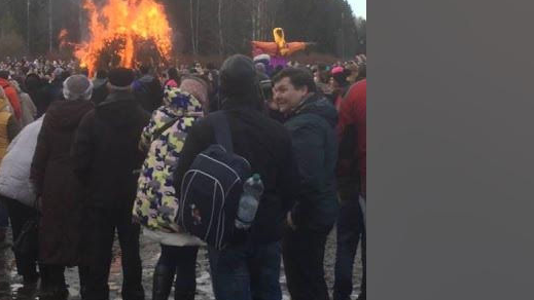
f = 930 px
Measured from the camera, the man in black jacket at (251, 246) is 4.65 meters away.
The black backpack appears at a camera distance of 4.40 meters.
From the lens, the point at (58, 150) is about 6.16 meters away.
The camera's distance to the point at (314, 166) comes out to 5.18 meters.
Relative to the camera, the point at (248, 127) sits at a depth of 4.62 meters.
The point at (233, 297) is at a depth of 4.62 meters.
